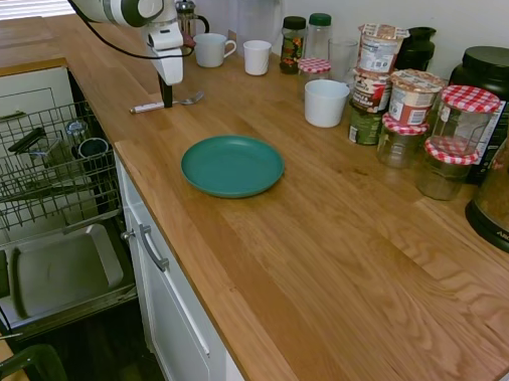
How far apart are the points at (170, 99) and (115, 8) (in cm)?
28.1
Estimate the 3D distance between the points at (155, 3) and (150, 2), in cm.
1.3
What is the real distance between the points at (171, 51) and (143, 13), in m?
0.10
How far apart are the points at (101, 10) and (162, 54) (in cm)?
14.6
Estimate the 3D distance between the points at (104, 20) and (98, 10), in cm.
2.4
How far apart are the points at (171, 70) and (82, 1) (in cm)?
21.8
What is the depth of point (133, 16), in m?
0.73
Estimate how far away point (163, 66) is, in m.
0.82
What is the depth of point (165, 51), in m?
0.82
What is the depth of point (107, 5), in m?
0.74
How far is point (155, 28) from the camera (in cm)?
82.9
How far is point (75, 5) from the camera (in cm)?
77.6
